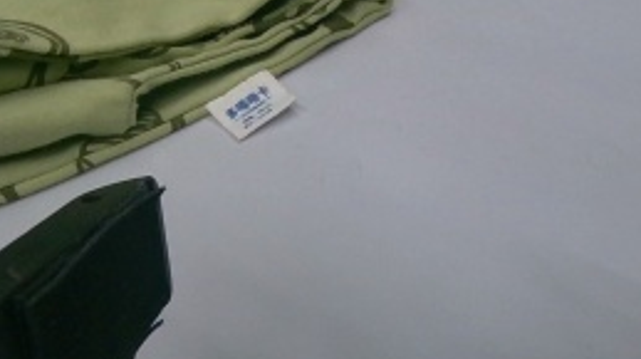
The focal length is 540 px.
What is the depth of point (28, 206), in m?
0.16
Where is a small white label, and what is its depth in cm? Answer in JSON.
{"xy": [248, 105], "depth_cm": 18.9}
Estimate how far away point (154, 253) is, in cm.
8.2
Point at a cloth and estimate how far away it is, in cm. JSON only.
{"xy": [73, 40], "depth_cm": 17.5}
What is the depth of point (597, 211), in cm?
16.0
